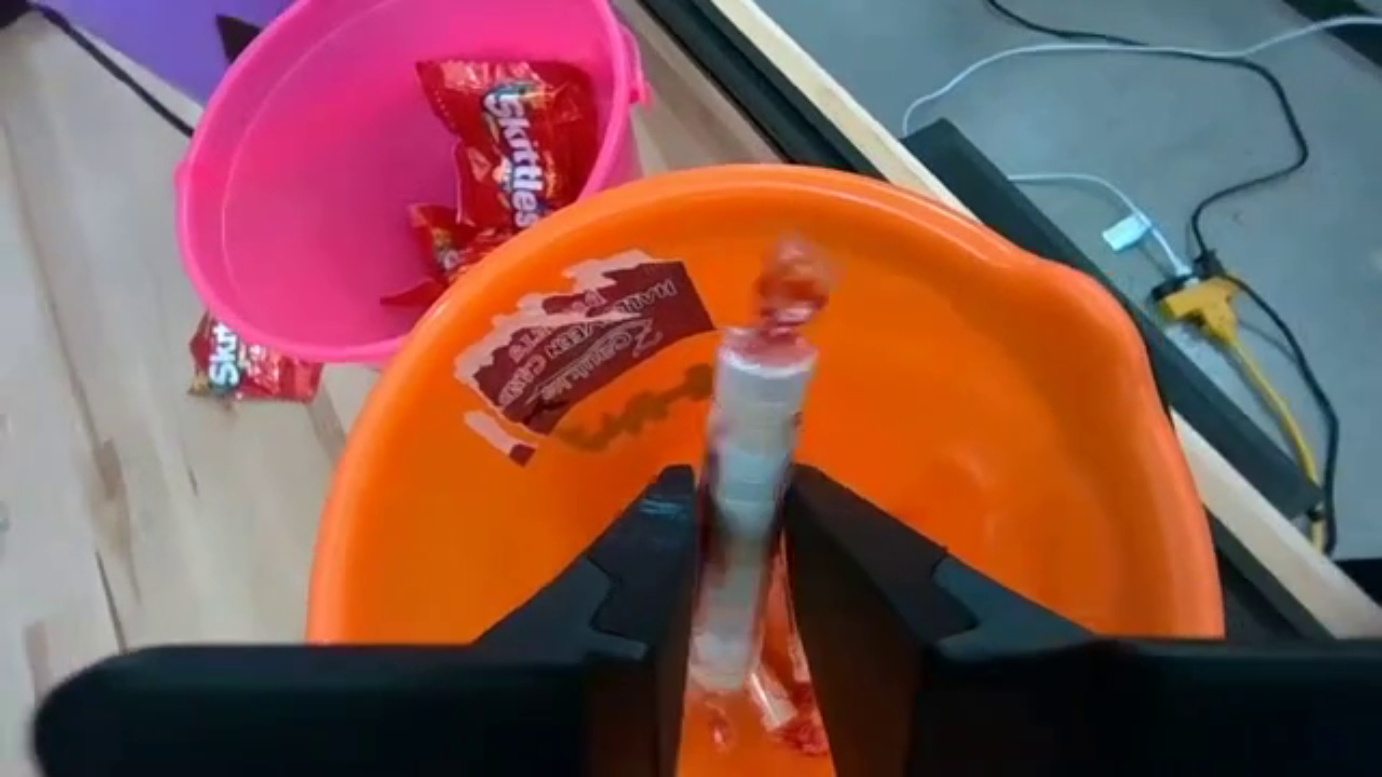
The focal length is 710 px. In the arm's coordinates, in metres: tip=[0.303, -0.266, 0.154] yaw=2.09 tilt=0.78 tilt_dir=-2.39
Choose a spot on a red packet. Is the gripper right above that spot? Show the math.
Red packet: pixel (242, 370)
Where the gripper would land: (757, 505)
Error right in the image ≈ -0.256 m
Error up in the image ≈ 0.107 m
Image right, in the arm's axes = (cos(yaw), sin(yaw)) = (cos(2.09), sin(2.09)) = (-0.496, 0.868)
Image up, in the arm's axes = (-sin(yaw), cos(yaw)) = (-0.868, -0.496)
Move = error right × image right + error up × image up = -0.256 × (-0.496, 0.868) + 0.107 × (-0.868, -0.496) = (0.034, -0.275) m
New position = tip + move = (0.303, -0.266) + (0.034, -0.275) = (0.337, -0.541) m
Length of the move = √(0.034² + (-0.275)²) = 0.277 m
Lined up (within 0.02 m)? 0.277 ≥ 0.02, so no
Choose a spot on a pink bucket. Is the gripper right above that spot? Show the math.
Pink bucket: pixel (318, 152)
Where the gripper would land: (757, 505)
Error right in the image ≈ -0.162 m
Error up in the image ≈ 0.151 m
Image right, in the arm's axes = (cos(yaw), sin(yaw)) = (cos(2.09), sin(2.09)) = (-0.496, 0.868)
Image up, in the arm's axes = (-sin(yaw), cos(yaw)) = (-0.868, -0.496)
Move = error right × image right + error up × image up = -0.162 × (-0.496, 0.868) + 0.151 × (-0.868, -0.496) = (-0.051, -0.216) m
New position = tip + move = (0.303, -0.266) + (-0.051, -0.216) = (0.252, -0.482) m
Length of the move = √((-0.051)² + (-0.216)²) = 0.222 m
Lined up (within 0.02 m)? 0.222 ≥ 0.02, so no
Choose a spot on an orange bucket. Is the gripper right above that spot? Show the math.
Orange bucket: pixel (985, 421)
Where the gripper would land: (757, 505)
Error right in the image ≈ 0.045 m
Error up in the image ≈ 0.027 m
Image right, in the arm's axes = (cos(yaw), sin(yaw)) = (cos(2.09), sin(2.09)) = (-0.496, 0.868)
Image up, in the arm's axes = (-sin(yaw), cos(yaw)) = (-0.868, -0.496)
Move = error right × image right + error up × image up = 0.045 × (-0.496, 0.868) + 0.027 × (-0.868, -0.496) = (-0.046, 0.026) m
New position = tip + move = (0.303, -0.266) + (-0.046, 0.026) = (0.257, -0.240) m
Length of the move = √((-0.046)² + 0.026²) = 0.053 m
Lined up (within 0.02 m)? 0.053 ≥ 0.02, so no
